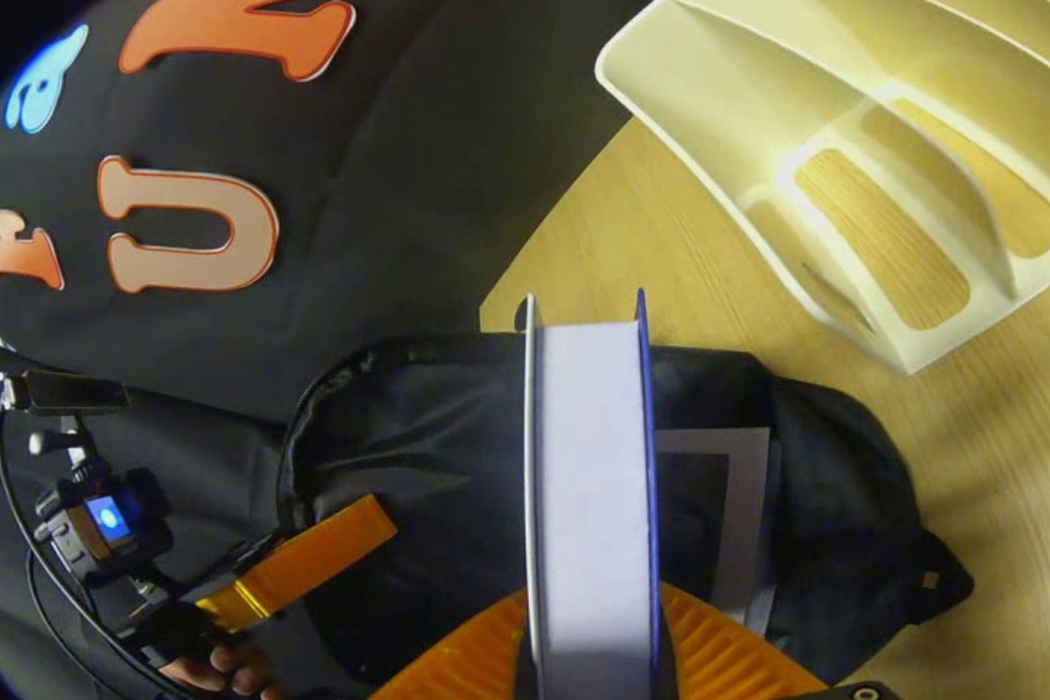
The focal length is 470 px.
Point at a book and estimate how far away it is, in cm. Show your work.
Pixel: (592, 520)
Endpoints: (526, 549), (658, 546)
Size in the image = √((658 - 526)² + (549 - 546)²) = 132 px
Real size ≈ 3.4 cm
Distance = focal length · real size / size in the image = 470 · 3.4 / 132 = 12.1 cm
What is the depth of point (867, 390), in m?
0.241
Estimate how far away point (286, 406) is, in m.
0.694
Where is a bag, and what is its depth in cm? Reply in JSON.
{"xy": [431, 476], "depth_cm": 20.5}
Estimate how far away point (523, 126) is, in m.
0.460
